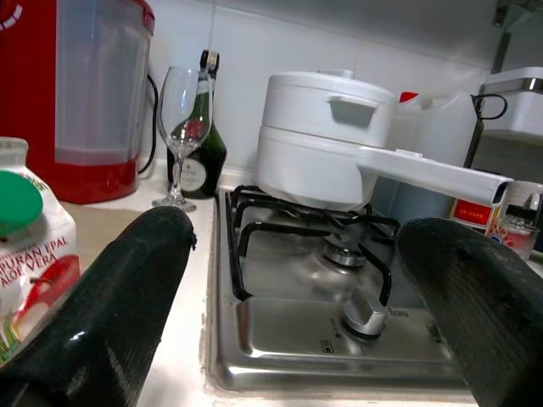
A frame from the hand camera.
What's the distance from my viewpoint to point 487,327?
0.068 m.
What's the distance from my viewpoint to point 320,170?
0.445 m.
What's the distance from my viewpoint to point 167,171?
0.578 m.
What's the distance from my viewpoint to point 123,52?
0.446 m.
What's the distance from my viewpoint to point 469,255?
0.073 m.
What's the distance from my viewpoint to point 457,103?
0.519 m.
Checking: how far is point 138,114 from my camera right now?
0.513 m.
